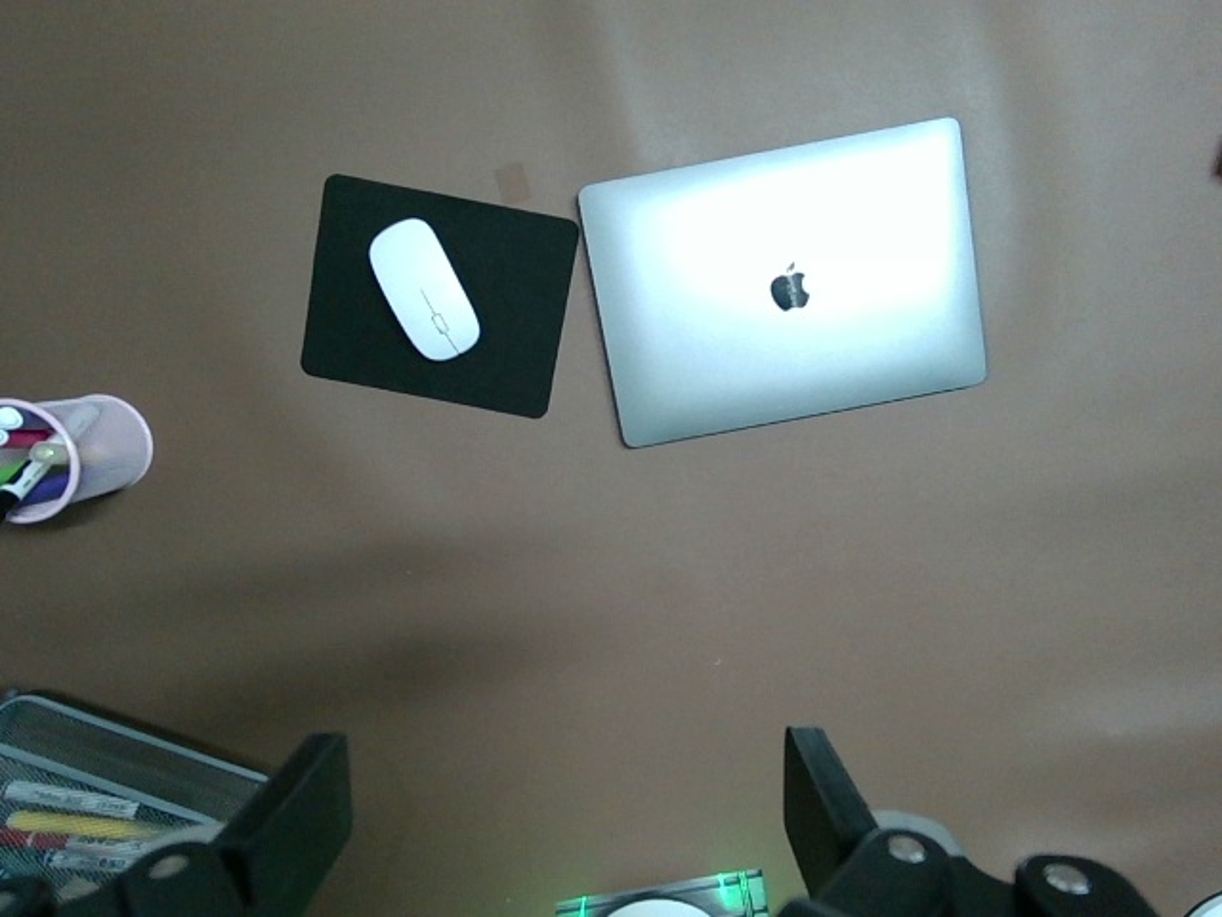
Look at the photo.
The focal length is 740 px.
**Considering the location of the laptop at (793, 289), what displacement along the camera's left/right, up/down and forward/back would the white mouse at (424, 318) need to reach it?**
right by 29.2 centimetres / up by 2.6 centimetres / forward by 1.3 centimetres

**Would the white mouse be narrow enough for fingers opened to 13 centimetres? Answer yes or no.**
yes

